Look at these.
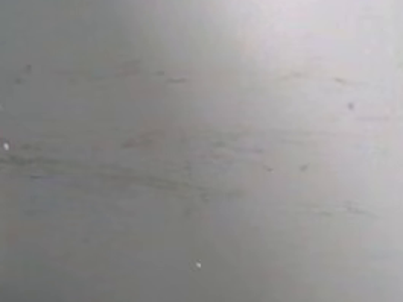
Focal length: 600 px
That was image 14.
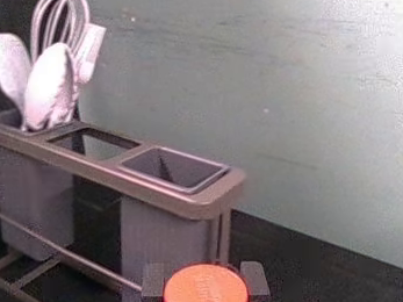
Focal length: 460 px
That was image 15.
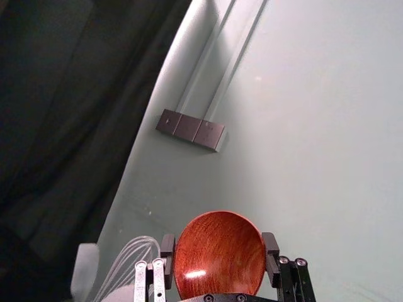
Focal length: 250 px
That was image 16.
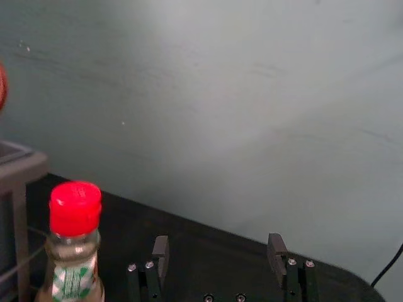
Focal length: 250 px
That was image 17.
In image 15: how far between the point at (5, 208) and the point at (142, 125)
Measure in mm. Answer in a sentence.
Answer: The real-world distance between the point at (5, 208) and the point at (142, 125) is approximately 640 millimeters.
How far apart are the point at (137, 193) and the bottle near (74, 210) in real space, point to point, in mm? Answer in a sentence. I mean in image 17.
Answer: The straight-line distance between the point at (137, 193) and the bottle near (74, 210) is 649 millimeters.
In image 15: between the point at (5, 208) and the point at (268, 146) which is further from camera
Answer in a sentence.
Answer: Depth comparison of the point at (5, 208) and the point at (268, 146): the farther is the point at (268, 146).
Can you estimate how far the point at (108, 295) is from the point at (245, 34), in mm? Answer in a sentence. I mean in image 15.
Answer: A string stretched from the point at (245, 34) to the point at (108, 295) would measure 557 millimeters.
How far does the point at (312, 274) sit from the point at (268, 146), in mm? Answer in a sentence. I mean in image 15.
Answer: The distance of the point at (268, 146) from the point at (312, 274) is about 417 millimeters.
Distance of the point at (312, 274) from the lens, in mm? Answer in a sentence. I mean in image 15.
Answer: The estimated depth of the point at (312, 274) from the camera is 489 millimeters.
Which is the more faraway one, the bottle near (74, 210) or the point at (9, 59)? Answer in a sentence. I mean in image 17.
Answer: Between the bottle near (74, 210) and the point at (9, 59), the one lying at greater depth is the point at (9, 59).
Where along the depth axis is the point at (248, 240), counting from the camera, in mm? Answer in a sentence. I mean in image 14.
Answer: Measured from the camera, the point at (248, 240) is 741 millimeters away.
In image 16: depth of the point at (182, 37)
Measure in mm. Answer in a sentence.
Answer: The point at (182, 37) is at a depth of 1003 millimeters.
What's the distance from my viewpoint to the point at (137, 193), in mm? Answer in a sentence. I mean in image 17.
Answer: The distance from the camera to the point at (137, 193) is 788 millimeters.
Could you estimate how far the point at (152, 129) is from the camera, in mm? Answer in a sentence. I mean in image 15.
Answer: The point at (152, 129) lies at roughly 1020 millimeters from the camera.
